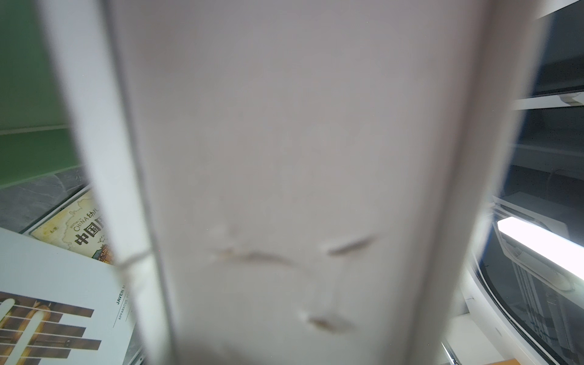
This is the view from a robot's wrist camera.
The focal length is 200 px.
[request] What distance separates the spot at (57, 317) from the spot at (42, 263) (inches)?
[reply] 3.2 in
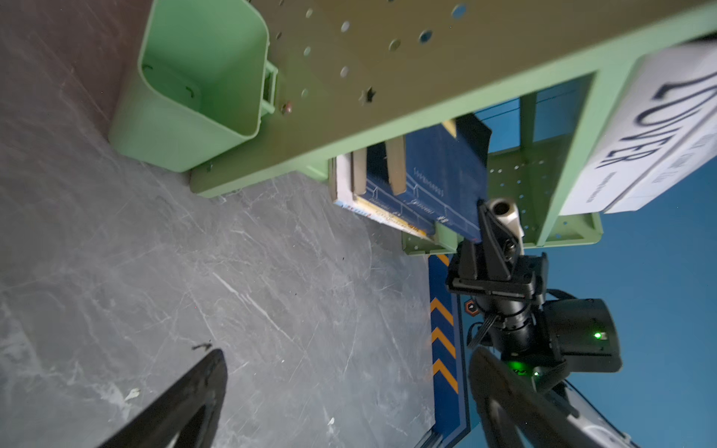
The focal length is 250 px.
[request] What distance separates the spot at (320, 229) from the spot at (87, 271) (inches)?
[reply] 9.4 in
